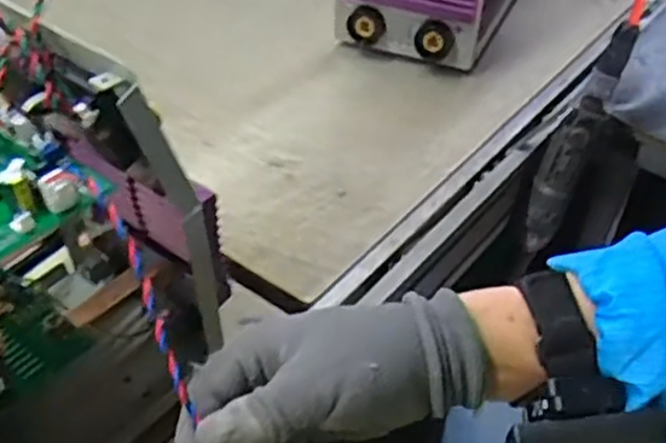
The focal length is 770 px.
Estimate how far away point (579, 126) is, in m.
0.665
